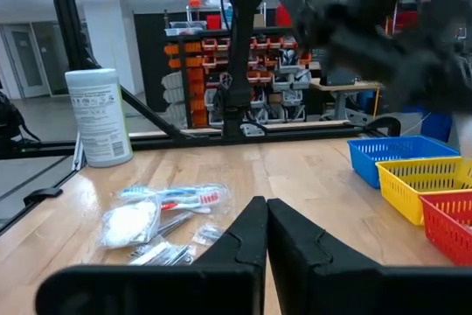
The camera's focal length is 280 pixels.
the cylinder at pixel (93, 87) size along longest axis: 21 centimeters
